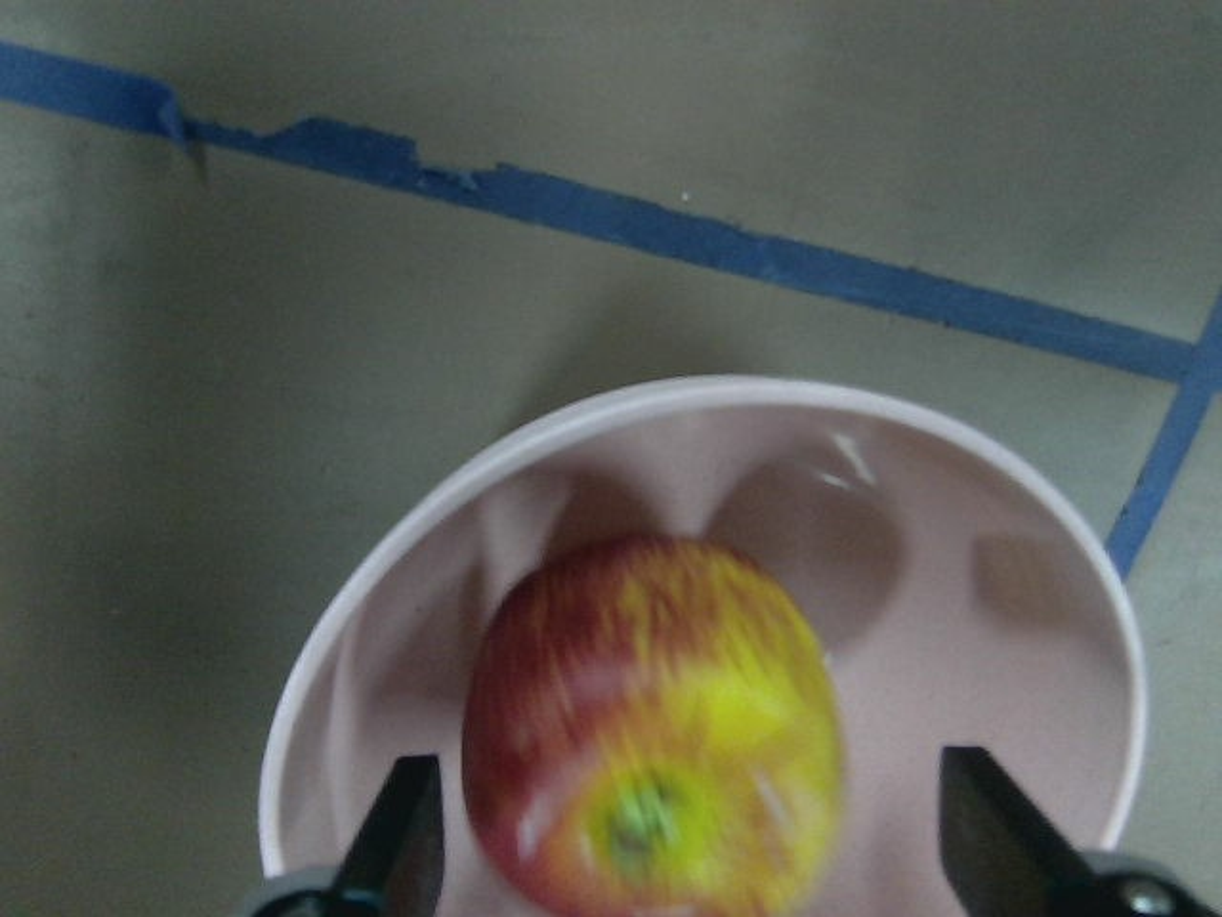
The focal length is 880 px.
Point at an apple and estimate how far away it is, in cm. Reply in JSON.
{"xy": [655, 759], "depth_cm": 14.7}
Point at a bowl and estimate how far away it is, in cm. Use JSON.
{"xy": [965, 602], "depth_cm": 18.8}
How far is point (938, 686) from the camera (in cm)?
19.2
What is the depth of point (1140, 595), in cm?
22.9
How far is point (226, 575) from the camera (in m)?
0.193
